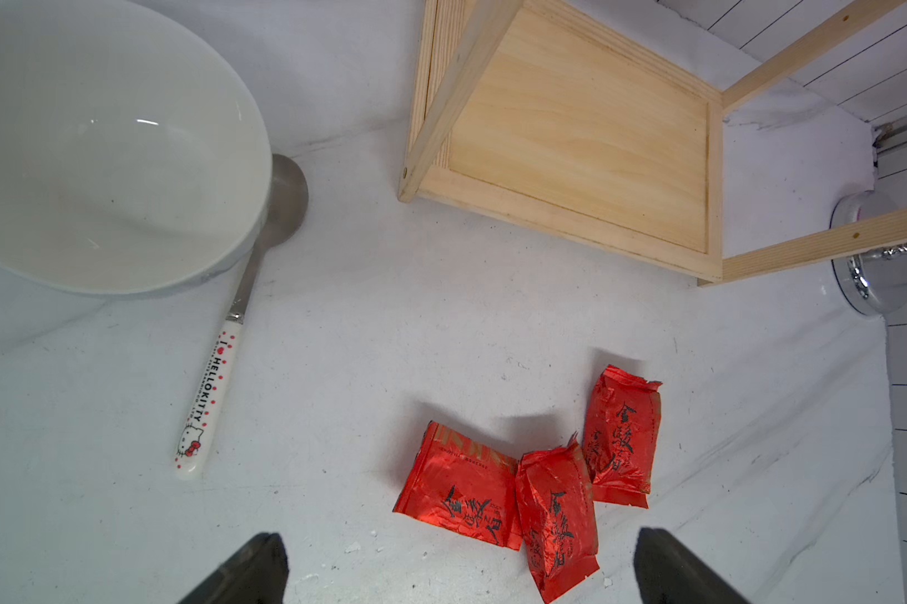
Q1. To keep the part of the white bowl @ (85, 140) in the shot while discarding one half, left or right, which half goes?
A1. right

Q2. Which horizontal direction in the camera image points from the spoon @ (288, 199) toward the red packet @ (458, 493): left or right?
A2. right

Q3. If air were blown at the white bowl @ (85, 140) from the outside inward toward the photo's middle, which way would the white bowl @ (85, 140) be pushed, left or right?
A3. right

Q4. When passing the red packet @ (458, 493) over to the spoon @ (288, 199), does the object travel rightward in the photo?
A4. no

